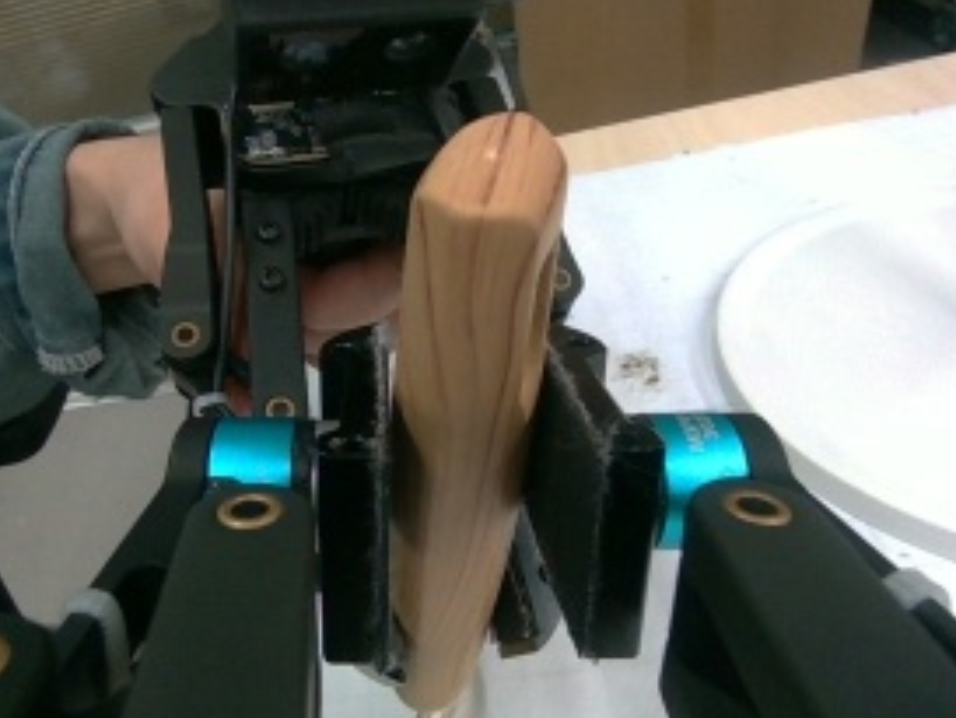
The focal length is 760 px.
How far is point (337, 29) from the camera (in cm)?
14.0
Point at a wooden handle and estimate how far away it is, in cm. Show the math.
Position in the image: (474, 380)
Endpoints: (397, 402), (529, 418)
Size in pixels = √((529 − 397)² + (418 − 402)²) = 133 px
Physical size ≈ 1.5 cm
Distance from the camera = focal length × physical size / size in pixels = 760 × 1.5 / 133 = 8.6 cm
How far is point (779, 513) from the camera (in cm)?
7.1
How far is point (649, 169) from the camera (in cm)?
45.0
